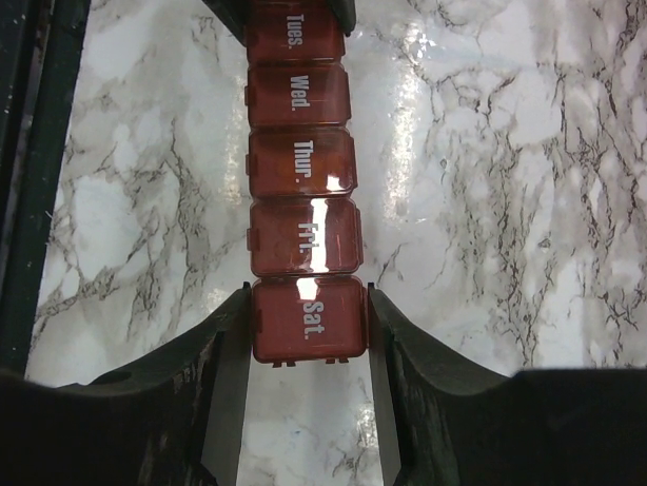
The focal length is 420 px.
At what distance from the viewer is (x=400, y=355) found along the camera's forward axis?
0.286 feet

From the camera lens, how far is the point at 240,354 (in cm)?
12.2

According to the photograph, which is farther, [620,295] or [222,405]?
[620,295]

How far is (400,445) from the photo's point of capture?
0.270 feet

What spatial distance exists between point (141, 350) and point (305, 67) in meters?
0.172

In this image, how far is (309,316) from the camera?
0.142 meters

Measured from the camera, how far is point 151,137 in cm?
23.4

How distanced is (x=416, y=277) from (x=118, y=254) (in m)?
0.166

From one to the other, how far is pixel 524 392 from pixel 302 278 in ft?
0.364

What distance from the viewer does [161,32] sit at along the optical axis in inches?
9.34

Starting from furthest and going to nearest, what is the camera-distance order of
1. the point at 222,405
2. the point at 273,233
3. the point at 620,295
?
the point at 620,295, the point at 273,233, the point at 222,405

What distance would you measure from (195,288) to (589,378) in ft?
0.713

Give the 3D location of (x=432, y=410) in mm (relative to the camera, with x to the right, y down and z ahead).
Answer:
(15, 23, 57)

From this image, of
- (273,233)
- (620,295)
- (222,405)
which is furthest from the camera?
(620,295)

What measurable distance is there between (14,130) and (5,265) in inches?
3.12

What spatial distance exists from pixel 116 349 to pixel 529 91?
0.888 ft

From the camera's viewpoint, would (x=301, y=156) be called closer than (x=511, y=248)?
Yes

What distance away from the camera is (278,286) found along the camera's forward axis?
0.474 ft

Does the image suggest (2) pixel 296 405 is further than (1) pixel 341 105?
Yes

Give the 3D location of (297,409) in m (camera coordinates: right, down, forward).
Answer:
(-0.014, 0.090, 0.224)

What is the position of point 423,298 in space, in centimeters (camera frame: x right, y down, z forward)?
(5.4, 3.0, 22.4)

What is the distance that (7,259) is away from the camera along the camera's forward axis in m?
0.240

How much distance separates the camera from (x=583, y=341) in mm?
219
